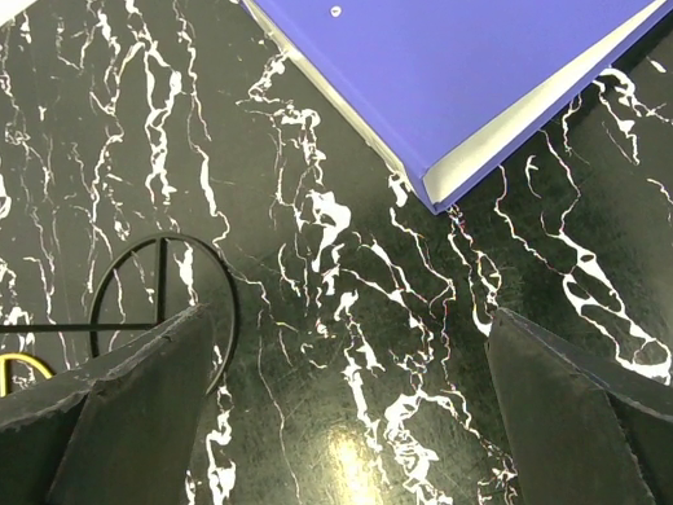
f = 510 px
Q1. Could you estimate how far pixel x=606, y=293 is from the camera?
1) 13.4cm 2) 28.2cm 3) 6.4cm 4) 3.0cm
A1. 2

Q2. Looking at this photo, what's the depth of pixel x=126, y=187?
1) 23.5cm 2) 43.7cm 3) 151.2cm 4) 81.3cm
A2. 2

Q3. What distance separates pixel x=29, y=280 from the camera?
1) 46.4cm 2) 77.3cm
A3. 1

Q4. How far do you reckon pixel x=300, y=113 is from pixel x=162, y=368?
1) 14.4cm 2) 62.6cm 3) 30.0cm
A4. 3

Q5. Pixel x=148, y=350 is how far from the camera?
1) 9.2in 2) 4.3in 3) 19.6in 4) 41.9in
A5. 2

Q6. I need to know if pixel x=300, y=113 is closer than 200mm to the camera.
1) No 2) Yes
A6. 1

